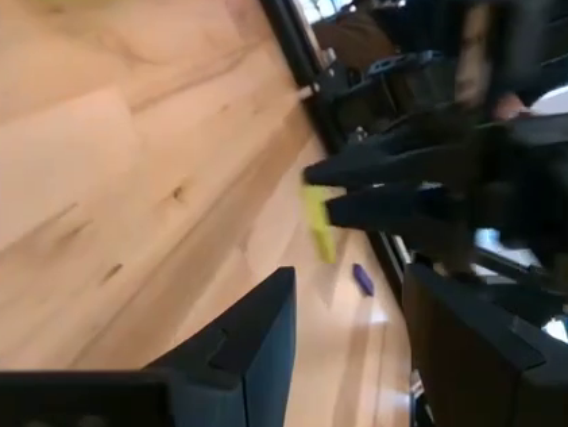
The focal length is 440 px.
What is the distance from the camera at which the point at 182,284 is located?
0.263m

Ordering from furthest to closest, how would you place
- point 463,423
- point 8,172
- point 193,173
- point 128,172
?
point 193,173
point 128,172
point 8,172
point 463,423

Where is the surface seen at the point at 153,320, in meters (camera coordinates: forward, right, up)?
(0.234, -0.068, -0.056)

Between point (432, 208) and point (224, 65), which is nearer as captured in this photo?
point (432, 208)

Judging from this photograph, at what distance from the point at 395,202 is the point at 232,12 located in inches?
12.38

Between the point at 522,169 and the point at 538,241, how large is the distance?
0.118 ft

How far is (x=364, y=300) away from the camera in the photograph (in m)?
0.543

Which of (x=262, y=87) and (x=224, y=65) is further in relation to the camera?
(x=262, y=87)

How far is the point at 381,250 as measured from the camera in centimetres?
63.9

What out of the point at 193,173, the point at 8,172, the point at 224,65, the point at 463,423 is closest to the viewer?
the point at 463,423

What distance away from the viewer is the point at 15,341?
0.562ft

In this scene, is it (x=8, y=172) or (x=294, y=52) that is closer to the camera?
(x=8, y=172)

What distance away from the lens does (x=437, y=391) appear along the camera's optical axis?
8.3 centimetres

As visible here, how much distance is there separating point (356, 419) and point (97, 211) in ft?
1.066

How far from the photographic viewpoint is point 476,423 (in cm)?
6.8

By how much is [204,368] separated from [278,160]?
384 mm

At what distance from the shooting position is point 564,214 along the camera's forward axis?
185 mm

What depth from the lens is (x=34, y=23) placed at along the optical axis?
0.222 m

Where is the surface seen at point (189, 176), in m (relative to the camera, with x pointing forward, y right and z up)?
(0.299, -0.063, 0.025)

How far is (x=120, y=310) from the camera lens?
0.218m

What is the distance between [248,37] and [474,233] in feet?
1.118

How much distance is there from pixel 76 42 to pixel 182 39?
11.2cm

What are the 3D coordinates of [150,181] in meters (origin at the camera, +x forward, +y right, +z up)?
(0.264, -0.079, 0.019)
